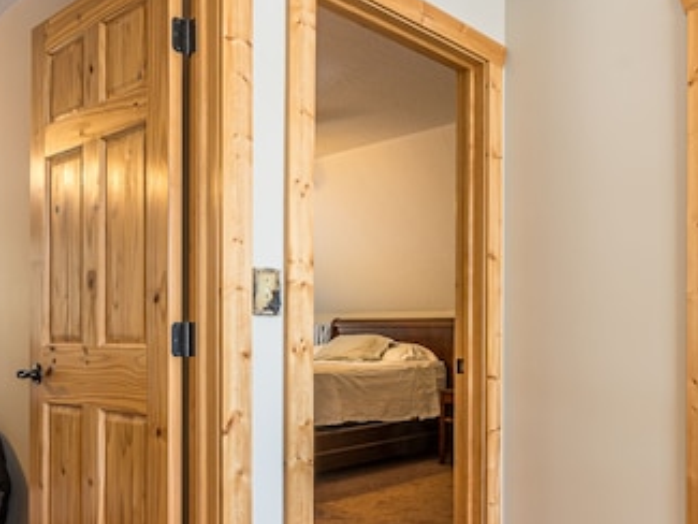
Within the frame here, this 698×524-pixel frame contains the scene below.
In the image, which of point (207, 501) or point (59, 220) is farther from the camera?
point (59, 220)

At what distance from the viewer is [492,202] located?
265 cm

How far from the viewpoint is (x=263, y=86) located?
198 cm

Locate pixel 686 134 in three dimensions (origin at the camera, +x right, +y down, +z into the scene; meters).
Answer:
(1.07, -0.40, 2.21)

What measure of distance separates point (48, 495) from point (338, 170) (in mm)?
4956

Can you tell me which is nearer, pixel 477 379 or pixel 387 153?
pixel 477 379

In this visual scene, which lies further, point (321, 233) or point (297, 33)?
point (321, 233)

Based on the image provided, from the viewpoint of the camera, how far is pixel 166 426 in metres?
1.85

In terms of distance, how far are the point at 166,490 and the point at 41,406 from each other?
76 cm

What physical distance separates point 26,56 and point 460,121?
1.84 metres

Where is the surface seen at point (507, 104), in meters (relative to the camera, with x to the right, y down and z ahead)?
(0.61, -0.59, 2.73)

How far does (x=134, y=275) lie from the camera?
2031 mm

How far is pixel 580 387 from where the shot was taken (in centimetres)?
240

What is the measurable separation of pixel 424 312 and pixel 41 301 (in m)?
4.16

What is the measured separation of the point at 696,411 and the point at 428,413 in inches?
144

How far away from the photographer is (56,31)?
8.16 feet

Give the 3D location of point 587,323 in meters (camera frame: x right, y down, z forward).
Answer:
(0.83, 0.21, 2.41)

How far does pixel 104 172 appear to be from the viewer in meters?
2.21

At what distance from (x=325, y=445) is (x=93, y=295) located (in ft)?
10.8

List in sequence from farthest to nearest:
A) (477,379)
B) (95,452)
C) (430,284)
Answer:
(430,284) → (477,379) → (95,452)

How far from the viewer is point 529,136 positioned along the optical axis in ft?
8.68

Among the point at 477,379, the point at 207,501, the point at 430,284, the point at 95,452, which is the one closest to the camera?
the point at 207,501

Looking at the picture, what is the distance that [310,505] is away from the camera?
1977 mm
